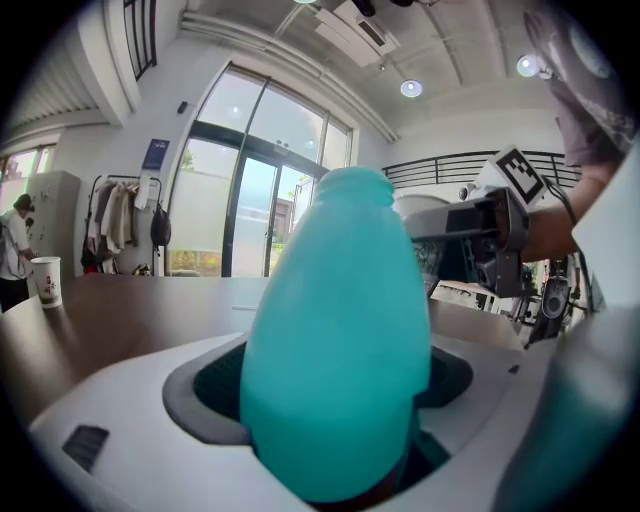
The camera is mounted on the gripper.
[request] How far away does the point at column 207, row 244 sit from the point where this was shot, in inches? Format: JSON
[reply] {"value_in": 79.6}
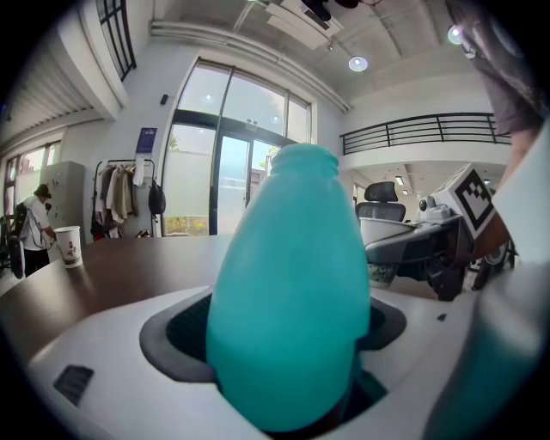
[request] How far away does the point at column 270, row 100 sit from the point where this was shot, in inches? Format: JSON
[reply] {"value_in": 102.5}
